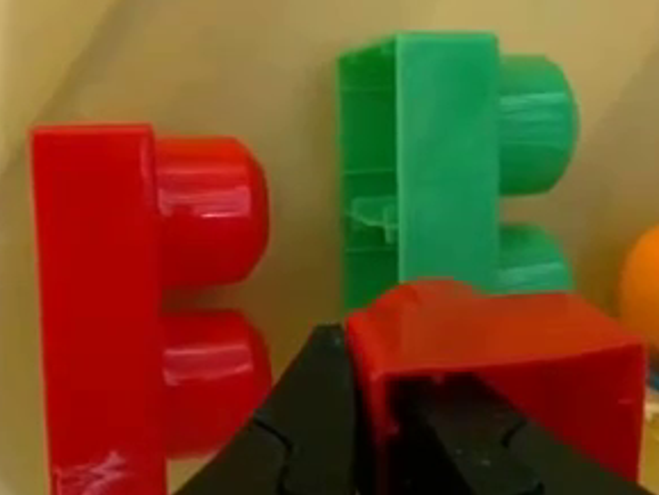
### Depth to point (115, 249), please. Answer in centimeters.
11.1 cm.

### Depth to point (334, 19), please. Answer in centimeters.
14.8 cm.

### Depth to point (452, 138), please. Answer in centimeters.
12.2 cm.

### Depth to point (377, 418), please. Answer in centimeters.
8.8 cm.

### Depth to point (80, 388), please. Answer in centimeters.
11.2 cm.

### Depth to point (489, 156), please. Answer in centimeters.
12.3 cm.

